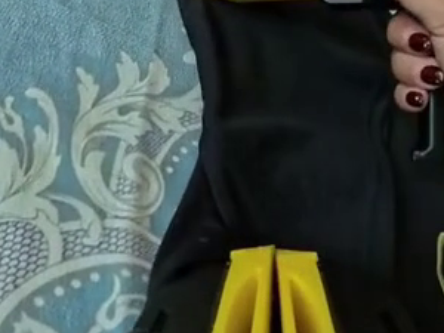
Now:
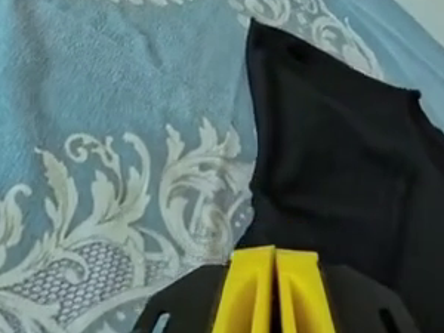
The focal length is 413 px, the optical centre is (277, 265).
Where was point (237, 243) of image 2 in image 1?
[168, 191]
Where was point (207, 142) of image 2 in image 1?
[127, 80]
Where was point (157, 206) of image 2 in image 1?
[70, 166]
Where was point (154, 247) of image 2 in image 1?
[71, 215]
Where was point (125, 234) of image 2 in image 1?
[34, 206]
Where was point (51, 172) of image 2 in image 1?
out of view
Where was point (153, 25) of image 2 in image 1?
out of view
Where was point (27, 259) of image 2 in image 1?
out of view
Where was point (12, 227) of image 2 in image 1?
out of view
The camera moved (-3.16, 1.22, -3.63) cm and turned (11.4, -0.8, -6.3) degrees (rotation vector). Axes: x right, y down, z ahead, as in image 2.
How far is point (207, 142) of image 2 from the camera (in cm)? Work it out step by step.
Match in image 1: (127, 80)
Lens distortion: too large to triangulate
Depth ≈ 30.4 cm
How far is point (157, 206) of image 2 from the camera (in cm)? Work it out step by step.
Match in image 1: (70, 166)
Lens distortion: too large to triangulate
Depth ≈ 25.3 cm
